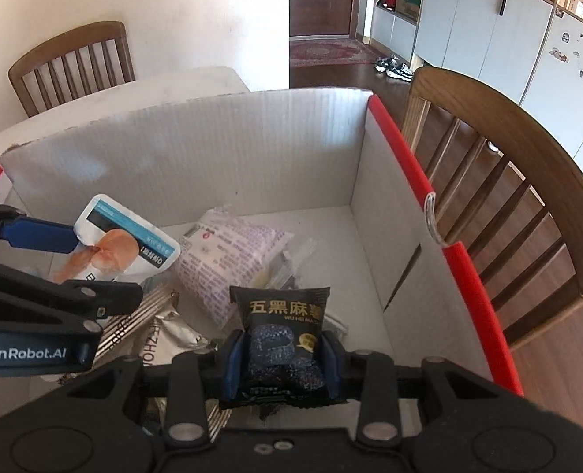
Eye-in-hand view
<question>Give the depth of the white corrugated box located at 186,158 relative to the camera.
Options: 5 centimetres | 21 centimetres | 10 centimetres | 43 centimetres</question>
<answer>21 centimetres</answer>
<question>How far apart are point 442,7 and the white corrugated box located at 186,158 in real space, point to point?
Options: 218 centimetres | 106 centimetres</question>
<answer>218 centimetres</answer>
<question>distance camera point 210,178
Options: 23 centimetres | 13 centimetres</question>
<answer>23 centimetres</answer>
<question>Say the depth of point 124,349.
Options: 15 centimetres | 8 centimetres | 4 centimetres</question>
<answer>15 centimetres</answer>
